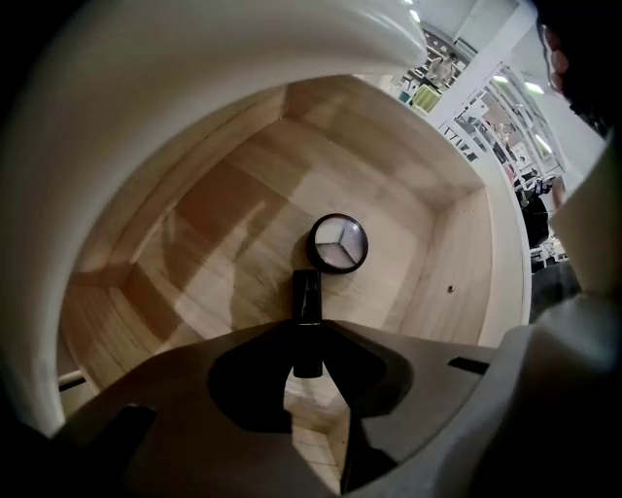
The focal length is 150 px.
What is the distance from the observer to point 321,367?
95mm

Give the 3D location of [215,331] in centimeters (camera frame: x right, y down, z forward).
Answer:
(-6.9, 6.0, 8.7)

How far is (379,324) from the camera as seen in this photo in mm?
104

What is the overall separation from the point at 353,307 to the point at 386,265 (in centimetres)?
4.5

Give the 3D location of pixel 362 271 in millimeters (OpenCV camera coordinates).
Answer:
(41, 18, 110)

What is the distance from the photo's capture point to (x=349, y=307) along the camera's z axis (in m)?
0.103

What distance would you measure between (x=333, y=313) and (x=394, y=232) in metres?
0.086

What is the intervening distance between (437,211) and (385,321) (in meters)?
0.126

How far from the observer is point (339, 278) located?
107mm

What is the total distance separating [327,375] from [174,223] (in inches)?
6.88

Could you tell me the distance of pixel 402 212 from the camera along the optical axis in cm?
12.5

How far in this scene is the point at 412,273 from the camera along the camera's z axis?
115 millimetres

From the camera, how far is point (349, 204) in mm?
118

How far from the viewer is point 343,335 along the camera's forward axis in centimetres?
7.1

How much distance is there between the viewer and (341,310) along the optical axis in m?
0.102

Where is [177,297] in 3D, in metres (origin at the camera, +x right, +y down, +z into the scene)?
(-0.104, 0.038, 0.088)
